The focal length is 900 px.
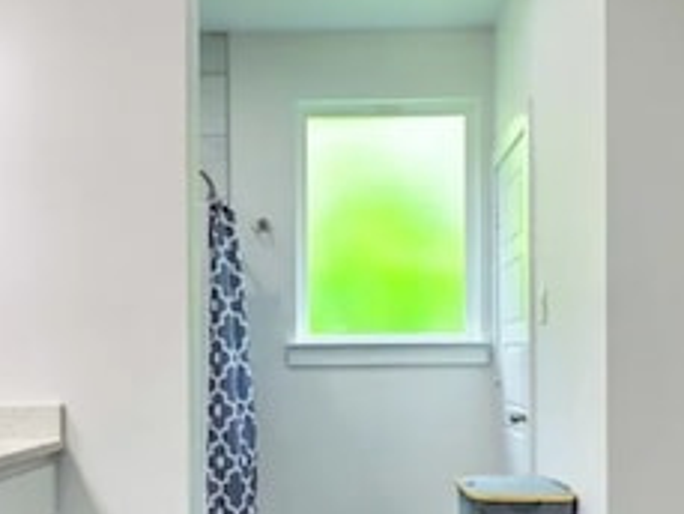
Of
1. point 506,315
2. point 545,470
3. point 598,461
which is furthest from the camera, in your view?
point 506,315

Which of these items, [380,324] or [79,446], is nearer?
[79,446]

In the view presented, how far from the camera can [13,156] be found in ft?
8.21

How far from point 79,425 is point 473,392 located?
2068mm

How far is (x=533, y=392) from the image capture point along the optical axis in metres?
3.15

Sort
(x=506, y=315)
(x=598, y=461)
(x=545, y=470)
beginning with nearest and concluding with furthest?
1. (x=598, y=461)
2. (x=545, y=470)
3. (x=506, y=315)

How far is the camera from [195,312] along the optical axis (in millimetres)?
2564

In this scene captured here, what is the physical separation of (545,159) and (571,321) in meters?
0.63

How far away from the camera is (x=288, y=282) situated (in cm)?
408

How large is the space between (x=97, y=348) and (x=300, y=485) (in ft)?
5.79

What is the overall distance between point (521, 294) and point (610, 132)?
1201mm

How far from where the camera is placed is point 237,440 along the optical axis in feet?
12.0

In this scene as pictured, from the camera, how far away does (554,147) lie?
2864 millimetres

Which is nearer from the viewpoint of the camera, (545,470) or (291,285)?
(545,470)

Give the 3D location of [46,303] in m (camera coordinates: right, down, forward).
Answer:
(-0.81, 0.13, 2.45)

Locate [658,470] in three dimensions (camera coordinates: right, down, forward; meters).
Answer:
(0.78, 0.53, 2.19)

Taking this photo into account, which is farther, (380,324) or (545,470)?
(380,324)

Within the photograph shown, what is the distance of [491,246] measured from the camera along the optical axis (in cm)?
411

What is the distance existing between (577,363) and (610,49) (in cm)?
83

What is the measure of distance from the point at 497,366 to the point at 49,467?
2187mm

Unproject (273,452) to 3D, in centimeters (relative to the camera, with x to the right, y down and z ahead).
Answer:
(-31, 89, 397)

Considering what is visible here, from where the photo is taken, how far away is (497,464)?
12.7 ft

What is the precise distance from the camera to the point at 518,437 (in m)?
3.43
